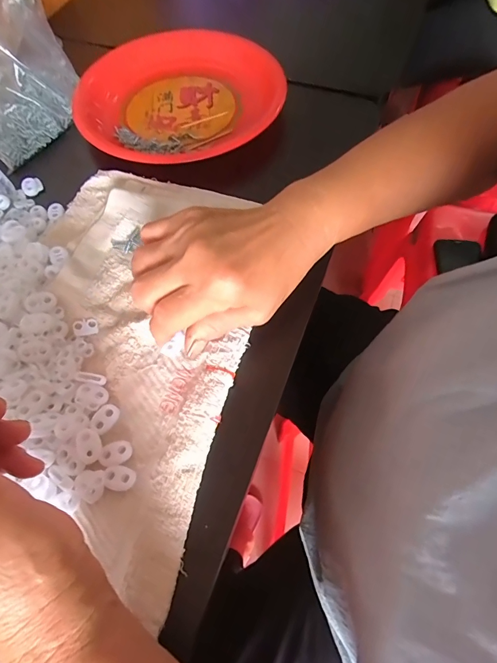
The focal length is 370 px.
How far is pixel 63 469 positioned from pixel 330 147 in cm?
45.6

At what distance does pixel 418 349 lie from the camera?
0.258 m

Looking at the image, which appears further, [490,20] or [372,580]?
[490,20]

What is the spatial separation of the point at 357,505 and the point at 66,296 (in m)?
0.267

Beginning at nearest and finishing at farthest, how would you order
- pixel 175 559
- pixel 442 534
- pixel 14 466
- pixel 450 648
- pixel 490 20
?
pixel 450 648
pixel 442 534
pixel 14 466
pixel 175 559
pixel 490 20

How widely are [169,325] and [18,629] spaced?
0.158 m

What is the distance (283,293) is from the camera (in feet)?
0.800

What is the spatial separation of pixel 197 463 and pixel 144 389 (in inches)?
2.69

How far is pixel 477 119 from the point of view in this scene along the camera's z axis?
278 millimetres

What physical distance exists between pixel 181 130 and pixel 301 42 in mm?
470

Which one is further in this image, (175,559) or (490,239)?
(490,239)

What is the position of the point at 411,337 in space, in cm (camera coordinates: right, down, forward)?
(12.0, 0.4, 27.2)

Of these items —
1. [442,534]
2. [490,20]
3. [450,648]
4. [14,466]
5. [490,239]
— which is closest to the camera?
[450,648]

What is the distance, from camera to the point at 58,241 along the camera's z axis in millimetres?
338

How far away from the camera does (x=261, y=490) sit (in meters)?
0.929

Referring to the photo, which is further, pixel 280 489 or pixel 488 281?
pixel 280 489

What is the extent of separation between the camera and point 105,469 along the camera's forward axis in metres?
0.244

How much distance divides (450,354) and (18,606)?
0.251 metres

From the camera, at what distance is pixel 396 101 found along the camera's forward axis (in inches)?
47.23

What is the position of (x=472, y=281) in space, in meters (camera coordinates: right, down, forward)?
(0.154, -0.035, 0.255)

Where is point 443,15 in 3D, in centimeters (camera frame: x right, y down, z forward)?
(44.8, -72.4, 84.6)

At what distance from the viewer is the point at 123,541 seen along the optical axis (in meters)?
0.228

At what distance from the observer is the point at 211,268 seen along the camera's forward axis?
0.215 meters
